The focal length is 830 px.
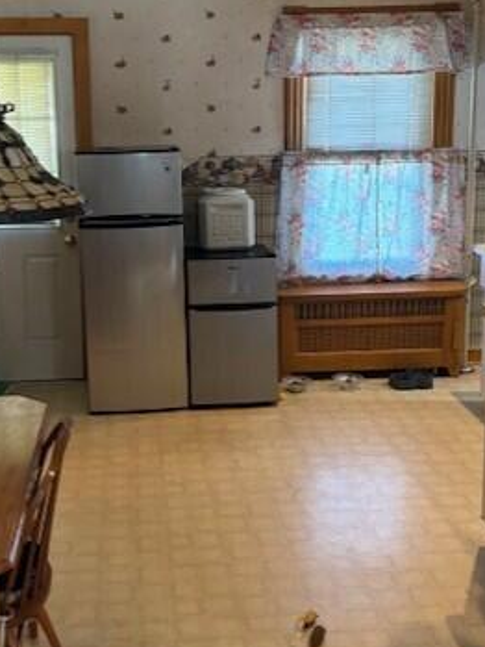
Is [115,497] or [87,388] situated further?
[87,388]

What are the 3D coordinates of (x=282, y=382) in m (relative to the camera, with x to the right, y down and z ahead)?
(0.22, 0.33, 4.79)

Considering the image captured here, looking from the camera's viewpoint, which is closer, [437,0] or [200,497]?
[200,497]

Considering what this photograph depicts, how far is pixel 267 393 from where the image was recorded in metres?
4.49

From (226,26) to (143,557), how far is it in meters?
3.01

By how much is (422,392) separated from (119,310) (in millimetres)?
1740

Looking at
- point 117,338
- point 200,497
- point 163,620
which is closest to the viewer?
point 163,620

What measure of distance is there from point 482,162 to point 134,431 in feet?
8.51

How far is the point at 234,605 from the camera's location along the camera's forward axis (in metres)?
2.76

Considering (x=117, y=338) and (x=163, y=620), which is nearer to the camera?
(x=163, y=620)

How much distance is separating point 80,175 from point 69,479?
59.9 inches

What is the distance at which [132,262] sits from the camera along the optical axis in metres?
4.20

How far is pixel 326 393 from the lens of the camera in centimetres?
468

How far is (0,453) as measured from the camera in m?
2.20

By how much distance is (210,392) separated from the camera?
4.45 metres

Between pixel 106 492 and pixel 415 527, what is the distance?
4.14 feet

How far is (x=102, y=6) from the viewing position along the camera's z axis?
179 inches

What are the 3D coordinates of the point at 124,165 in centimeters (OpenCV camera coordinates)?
(-60, -80, 416)

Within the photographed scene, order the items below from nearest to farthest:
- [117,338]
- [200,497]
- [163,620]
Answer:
1. [163,620]
2. [200,497]
3. [117,338]

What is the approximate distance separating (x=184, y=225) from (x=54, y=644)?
2616mm

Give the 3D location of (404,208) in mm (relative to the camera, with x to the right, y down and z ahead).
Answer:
(961, -687, 4949)

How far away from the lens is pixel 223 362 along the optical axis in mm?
4420

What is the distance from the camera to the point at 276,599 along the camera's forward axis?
279 cm
